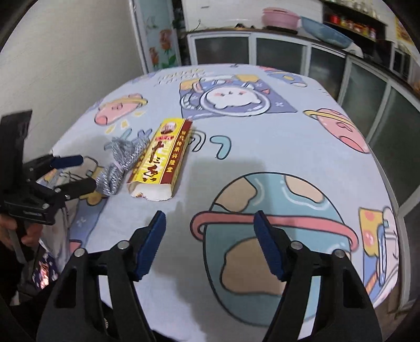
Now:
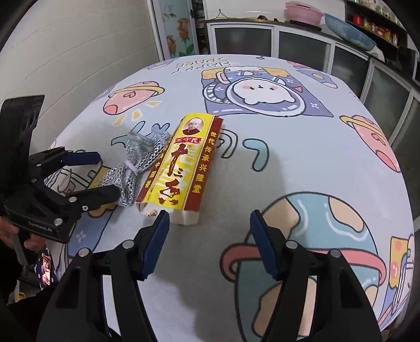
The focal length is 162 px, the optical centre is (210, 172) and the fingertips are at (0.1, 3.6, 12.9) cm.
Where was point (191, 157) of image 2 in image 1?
[166, 149]
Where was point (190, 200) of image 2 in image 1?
[164, 177]
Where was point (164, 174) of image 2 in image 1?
[147, 161]
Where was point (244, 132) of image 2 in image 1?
[211, 131]
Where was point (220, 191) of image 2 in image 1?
[190, 174]
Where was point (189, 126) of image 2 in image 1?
[165, 128]
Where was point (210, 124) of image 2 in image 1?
[181, 125]
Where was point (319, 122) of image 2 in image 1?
[282, 118]
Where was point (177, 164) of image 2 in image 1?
[156, 154]
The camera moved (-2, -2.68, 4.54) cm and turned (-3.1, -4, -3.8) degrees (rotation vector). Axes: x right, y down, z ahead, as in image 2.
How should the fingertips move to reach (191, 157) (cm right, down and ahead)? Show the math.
Same point in image 1: (166, 149)
Lens distortion: small
Without the rotation = (166, 149) rotated by (3.1, 4, 3.8) degrees = (179, 138)
Parallax in y = 138 − 157 = -19 px
Pixels from centre = 138 − 172 = -34 px
Depth = (focal length × move down − pixels from centre × move ahead) ÷ parallax = (162 × (-2.68) − (-34) × 4.54) ÷ (-19) = (-434.16 − (-154.36)) ÷ (-19) = -279.8 ÷ (-19) = 14.7 cm
Right of the camera = (x − centre x) × depth ÷ focal length = (191 − 210) × 14.7 ÷ 162 = -1.7 cm
Down from the camera = (y − centre y) × depth ÷ focal length = (157 − 172) × 14.7 ÷ 162 = -1.4 cm
Offset = (right, down, depth) − fingertips = (-1.7, -1.4, 14.7) − (0.1, 3.6, 12.9) = (-1.8, -5.0, 1.8) cm
Between the fingers? no
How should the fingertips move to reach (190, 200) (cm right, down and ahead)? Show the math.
Same point in image 1: (164, 177)
Lens distortion: small
Without the rotation = (164, 177) rotated by (3.1, 4, 3.8) degrees = (176, 166)
Parallax in y = 166 − 200 = -34 px
Pixels from centre = 166 − 172 = -6 px
Depth = (focal length × move down − pixels from centre × move ahead) ÷ parallax = (162 × (-2.68) − (-6) × 4.54) ÷ (-34) = (-434.16 − (-27.24)) ÷ (-34) = -406.92 ÷ (-34) = 12.0 cm
Right of the camera = (x − centre x) × depth ÷ focal length = (190 − 210) × 12.0 ÷ 162 = -1.5 cm
Down from the camera = (y − centre y) × depth ÷ focal length = (200 − 172) × 12.0 ÷ 162 = 2.1 cm
Offset = (right, down, depth) − fingertips = (-1.5, 2.1, 12.0) − (0.1, 3.6, 12.9) = (-1.6, -1.5, -0.9) cm
Between the fingers? maybe
